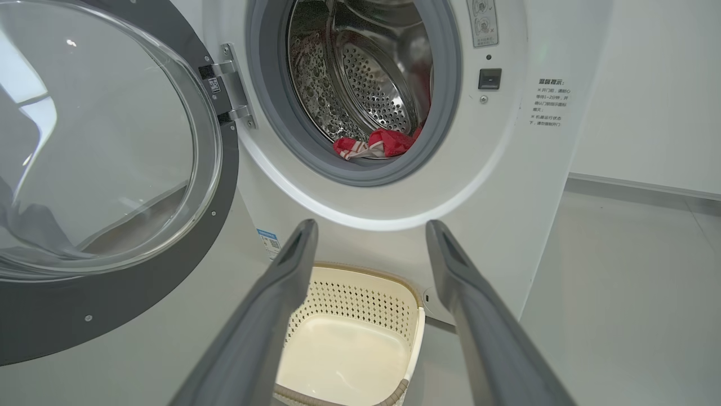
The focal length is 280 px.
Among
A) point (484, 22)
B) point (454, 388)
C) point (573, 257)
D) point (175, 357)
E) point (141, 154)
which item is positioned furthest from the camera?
point (573, 257)

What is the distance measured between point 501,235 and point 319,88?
0.492m

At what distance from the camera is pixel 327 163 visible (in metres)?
0.448

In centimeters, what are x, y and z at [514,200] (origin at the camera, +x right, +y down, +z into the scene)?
(17.6, -0.1, 31.2)

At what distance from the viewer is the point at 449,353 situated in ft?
1.542

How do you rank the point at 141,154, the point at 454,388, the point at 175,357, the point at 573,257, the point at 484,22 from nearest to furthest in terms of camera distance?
the point at 484,22 < the point at 141,154 < the point at 454,388 < the point at 175,357 < the point at 573,257

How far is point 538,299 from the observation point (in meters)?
0.540

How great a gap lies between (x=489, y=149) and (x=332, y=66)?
1.586ft

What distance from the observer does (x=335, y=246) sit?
51.4 centimetres

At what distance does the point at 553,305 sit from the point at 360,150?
47.7 cm

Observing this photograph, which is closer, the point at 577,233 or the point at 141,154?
the point at 141,154

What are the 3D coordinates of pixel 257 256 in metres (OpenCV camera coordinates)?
(-0.267, 0.145, 0.727)

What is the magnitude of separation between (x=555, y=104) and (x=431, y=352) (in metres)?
0.422

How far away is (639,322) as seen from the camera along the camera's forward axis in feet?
1.560

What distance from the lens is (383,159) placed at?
1.473 feet

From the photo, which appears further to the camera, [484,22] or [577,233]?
[577,233]

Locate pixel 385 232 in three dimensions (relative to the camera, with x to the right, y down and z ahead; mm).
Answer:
(41, 48, 433)

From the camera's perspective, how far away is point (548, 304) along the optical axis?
0.528 m

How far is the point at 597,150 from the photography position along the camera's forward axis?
715mm

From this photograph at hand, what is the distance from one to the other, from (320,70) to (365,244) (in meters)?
0.417

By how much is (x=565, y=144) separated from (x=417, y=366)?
1.312 ft

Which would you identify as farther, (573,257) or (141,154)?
(573,257)

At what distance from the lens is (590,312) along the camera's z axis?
19.92 inches
